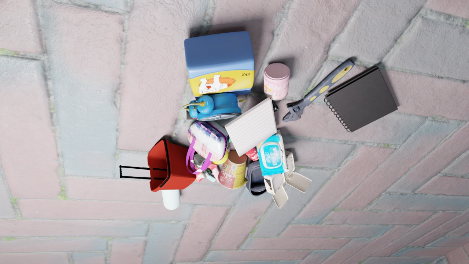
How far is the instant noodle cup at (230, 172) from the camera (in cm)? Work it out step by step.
Edges: (232, 150), (232, 189)
Actual size ~ 13.4 cm
Apparent size = 189 - 150 = 39 px
Focal length ~ 340 px
Depth = focal length * actual size / apparent size = 340 * 13.4 / 39 = 116.8 cm
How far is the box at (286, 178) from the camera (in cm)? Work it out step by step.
Edges: (285, 151), (309, 185)
Actual size ~ 14.8 cm
Apparent size = sqrt((309 - 285)**2 + (185 - 151)**2) = 42 px
Depth = focal length * actual size / apparent size = 340 * 14.8 / 42 = 119.8 cm
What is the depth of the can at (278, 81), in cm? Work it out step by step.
Edges: (276, 62), (276, 100)
Actual size ~ 10.0 cm
Apparent size = 100 - 62 = 38 px
Depth = focal length * actual size / apparent size = 340 * 10.0 / 38 = 89.5 cm
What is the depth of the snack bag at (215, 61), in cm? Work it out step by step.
Edges: (186, 64), (254, 64)
Actual size ~ 17.0 cm
Apparent size = 254 - 186 = 68 px
Depth = focal length * actual size / apparent size = 340 * 17.0 / 68 = 85.0 cm
